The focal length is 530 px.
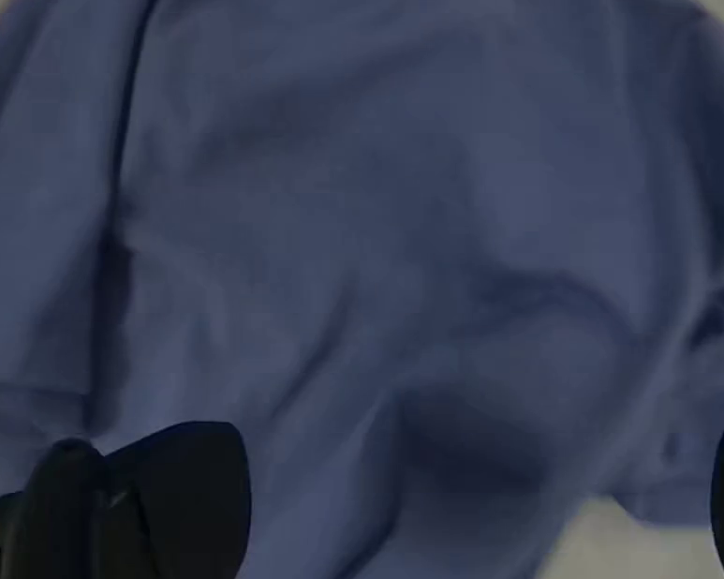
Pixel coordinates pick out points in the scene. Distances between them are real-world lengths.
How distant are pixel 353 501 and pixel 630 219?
5.39 inches

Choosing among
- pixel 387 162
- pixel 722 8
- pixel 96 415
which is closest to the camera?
pixel 96 415

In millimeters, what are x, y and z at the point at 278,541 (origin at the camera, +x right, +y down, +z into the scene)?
(-27, 74, 148)

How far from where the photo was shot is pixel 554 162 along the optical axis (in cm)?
17.8

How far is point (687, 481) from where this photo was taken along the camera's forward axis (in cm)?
16.3

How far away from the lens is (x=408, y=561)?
5.95 inches

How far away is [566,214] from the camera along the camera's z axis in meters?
0.17

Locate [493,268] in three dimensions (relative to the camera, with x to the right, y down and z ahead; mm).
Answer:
(42, -6, 169)

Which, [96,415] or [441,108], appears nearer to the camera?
[96,415]

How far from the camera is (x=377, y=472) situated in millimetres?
157

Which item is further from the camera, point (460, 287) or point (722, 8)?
point (722, 8)

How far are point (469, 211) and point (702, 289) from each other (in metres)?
0.09

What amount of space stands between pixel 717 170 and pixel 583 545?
155mm

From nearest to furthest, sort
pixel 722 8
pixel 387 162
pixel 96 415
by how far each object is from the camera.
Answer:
1. pixel 96 415
2. pixel 387 162
3. pixel 722 8

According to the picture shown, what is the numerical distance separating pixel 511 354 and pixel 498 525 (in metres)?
0.06

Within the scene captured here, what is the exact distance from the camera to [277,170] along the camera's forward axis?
0.556 feet

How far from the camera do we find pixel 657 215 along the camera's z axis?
0.18 meters

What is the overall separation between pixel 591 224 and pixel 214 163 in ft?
0.43

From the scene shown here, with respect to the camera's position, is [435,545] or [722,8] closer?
[435,545]

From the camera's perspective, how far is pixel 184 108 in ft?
0.56

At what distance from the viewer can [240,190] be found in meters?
0.17

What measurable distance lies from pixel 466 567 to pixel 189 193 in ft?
0.47

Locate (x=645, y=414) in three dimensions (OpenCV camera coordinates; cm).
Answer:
(9.3, 4.6, 16.1)
